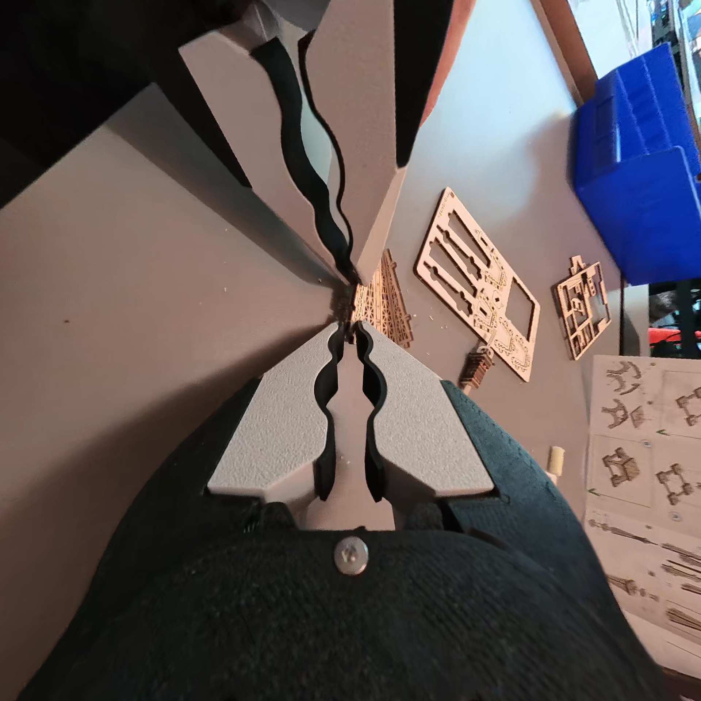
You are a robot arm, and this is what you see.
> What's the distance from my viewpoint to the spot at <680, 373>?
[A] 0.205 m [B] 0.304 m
[B] 0.304 m
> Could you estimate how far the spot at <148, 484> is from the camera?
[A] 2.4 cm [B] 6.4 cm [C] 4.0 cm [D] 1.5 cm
[B] 6.4 cm
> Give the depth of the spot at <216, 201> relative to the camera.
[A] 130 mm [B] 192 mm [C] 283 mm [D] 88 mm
[A] 130 mm
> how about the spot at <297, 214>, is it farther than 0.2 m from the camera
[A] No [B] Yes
[A] No
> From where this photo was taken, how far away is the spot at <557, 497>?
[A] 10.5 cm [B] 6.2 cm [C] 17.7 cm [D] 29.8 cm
[B] 6.2 cm
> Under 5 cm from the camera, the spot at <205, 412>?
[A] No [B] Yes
[A] No
